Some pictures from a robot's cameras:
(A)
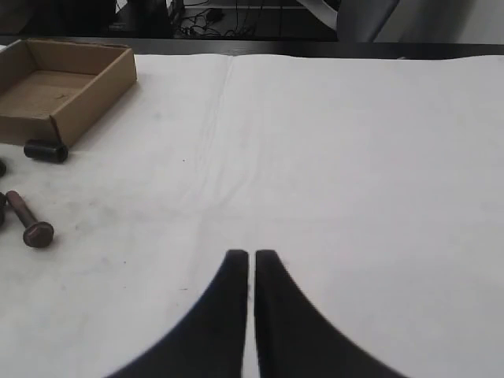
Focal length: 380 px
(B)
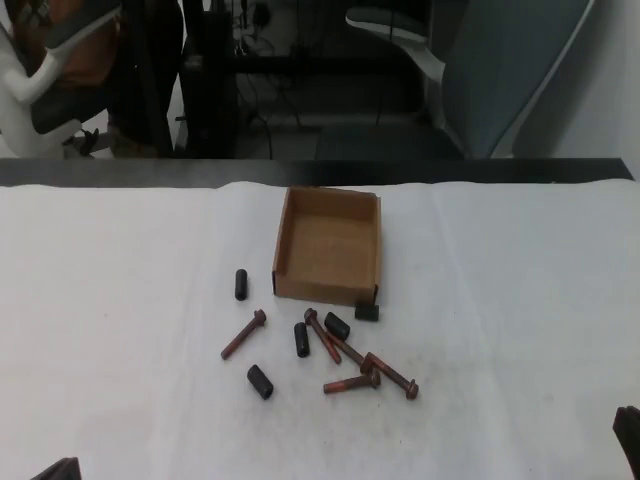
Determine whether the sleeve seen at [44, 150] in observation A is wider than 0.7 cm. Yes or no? yes
